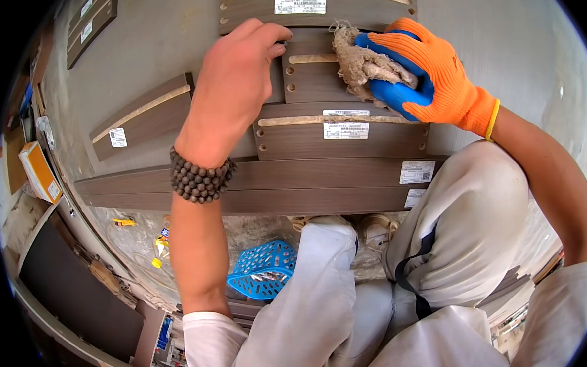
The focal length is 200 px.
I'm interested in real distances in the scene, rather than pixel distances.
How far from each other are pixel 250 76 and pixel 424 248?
271mm

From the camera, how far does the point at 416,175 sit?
28.1 centimetres

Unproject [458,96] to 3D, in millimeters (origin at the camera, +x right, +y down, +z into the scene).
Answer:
(169, -94, 146)

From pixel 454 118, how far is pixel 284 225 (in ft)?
1.663

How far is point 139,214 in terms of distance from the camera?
2.133ft

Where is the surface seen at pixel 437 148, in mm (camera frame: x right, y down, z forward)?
(217, -56, 251)

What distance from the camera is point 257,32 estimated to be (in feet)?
0.473

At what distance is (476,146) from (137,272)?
5.595 ft

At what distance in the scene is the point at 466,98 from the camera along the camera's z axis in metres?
0.151

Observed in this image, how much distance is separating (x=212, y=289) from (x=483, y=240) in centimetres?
34.8

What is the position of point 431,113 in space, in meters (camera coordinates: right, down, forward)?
(0.140, -0.074, 0.165)

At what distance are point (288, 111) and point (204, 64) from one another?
0.424 feet

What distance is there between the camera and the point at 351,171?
29.3 centimetres

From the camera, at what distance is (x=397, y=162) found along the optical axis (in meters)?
0.274

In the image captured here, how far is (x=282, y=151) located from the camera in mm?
286

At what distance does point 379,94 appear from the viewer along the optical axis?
0.568 ft

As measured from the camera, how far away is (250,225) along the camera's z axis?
59.8 centimetres

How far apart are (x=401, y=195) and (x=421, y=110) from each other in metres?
0.176
